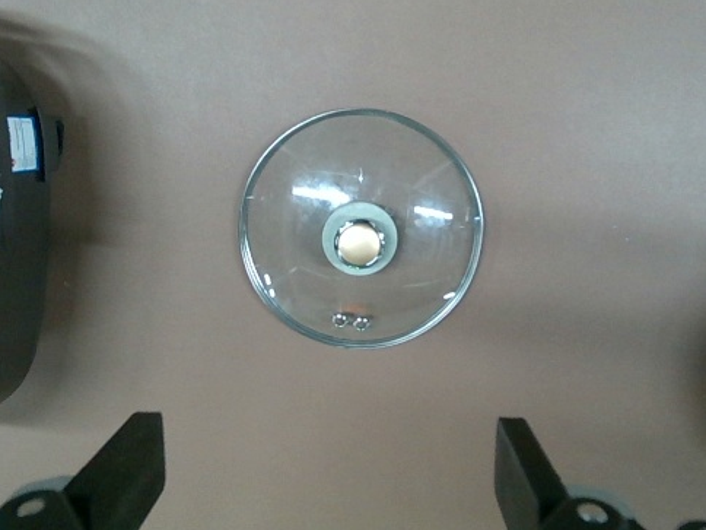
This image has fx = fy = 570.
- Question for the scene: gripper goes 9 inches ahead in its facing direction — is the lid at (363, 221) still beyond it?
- Yes.
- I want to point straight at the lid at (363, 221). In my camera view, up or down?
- Up.
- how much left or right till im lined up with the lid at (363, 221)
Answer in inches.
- 0.3 inches to the right.
